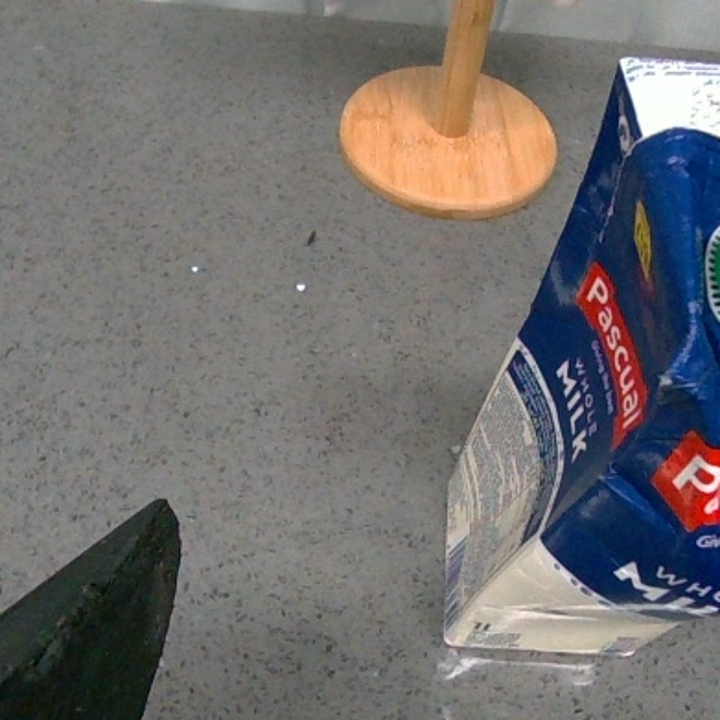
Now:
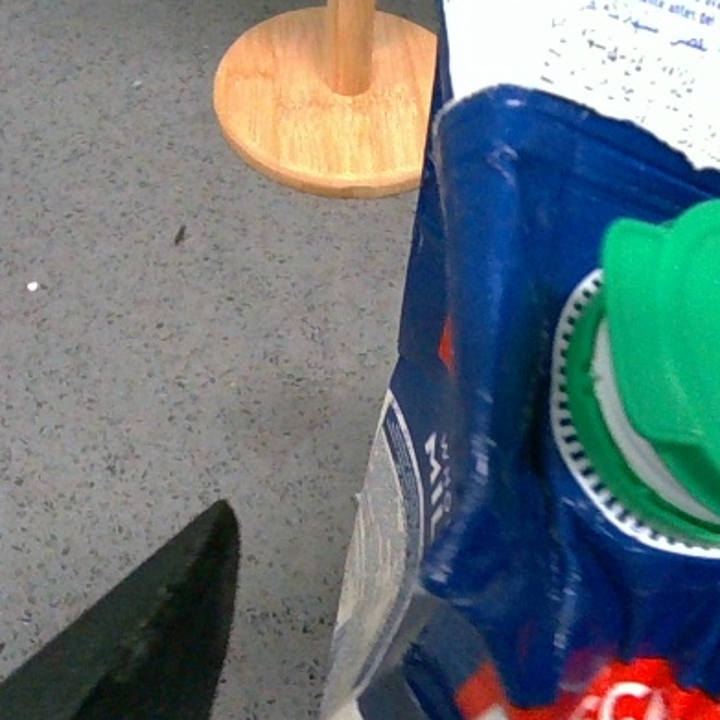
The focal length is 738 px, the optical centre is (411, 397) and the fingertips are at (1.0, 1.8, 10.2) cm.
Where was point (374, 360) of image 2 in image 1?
[468, 346]
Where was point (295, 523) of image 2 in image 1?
[403, 465]
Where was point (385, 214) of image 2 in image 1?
[478, 233]
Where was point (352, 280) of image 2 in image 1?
[450, 283]
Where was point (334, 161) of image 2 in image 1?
[438, 188]
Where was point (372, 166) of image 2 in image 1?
[470, 194]
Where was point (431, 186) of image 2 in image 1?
[590, 190]
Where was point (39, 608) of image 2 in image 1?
[202, 509]
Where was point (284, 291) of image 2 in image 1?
[395, 287]
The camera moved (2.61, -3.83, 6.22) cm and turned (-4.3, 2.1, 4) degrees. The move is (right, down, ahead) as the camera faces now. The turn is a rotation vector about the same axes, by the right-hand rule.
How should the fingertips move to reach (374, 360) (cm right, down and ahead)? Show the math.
Match in image 1: (468, 346)
Lens distortion: small
Corrected for the turn = (468, 346) rotated by (4.3, -2.1, -4) degrees = (436, 287)
Shift in y = 287 − 360 = -73 px
Pixels from centre = 287 − 397 = -110 px
Depth = (focal length × move down − pixels from centre × move ahead) / shift = (738 × (-3.83) − (-110) × 6.22) / (-73) = (-2826.54 − (-684.2)) / (-73) = -2142.34 / (-73) = 29.3 cm
Right of the camera = (x − centre x) × depth / focal length = (374 − 411) × 29.3 / 738 = -1.5 cm
Down from the camera = (y − centre y) × depth / focal length = (360 − 397) × 29.3 / 738 = -1.5 cm
From the fingertips = (right, down, depth) − fingertips = (-1.5, -1.5, 29.3) − (1.0, 1.8, 10.2) = (-2.5, -3.3, 19.1) cm
Between the fingers? no
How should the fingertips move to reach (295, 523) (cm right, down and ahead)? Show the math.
Match in image 1: (403, 465)
Lens distortion: small
Corrected for the turn = (403, 465) rotated by (4.3, -2.1, -4) degrees = (379, 411)
Shift in y = 411 − 523 = -112 px
Pixels from centre = 411 − 397 = 14 px
Depth = (focal length × move down − pixels from centre × move ahead) / shift = (738 × (-3.83) − 14 × 6.22) / (-112) = (-2826.54 − 87.08) / (-112) = -2913.62 / (-112) = 26.0 cm
Right of the camera = (x − centre x) × depth / focal length = (295 − 411) × 26.0 / 738 = -4.1 cm
Down from the camera = (y − centre y) × depth / focal length = (523 − 397) × 26.0 / 738 = 4.4 cm
From the fingertips = (right, down, depth) − fingertips = (-4.1, 4.4, 26.0) − (1.0, 1.8, 10.2) = (-5.1, 2.6, 15.8) cm
Between the fingers? no
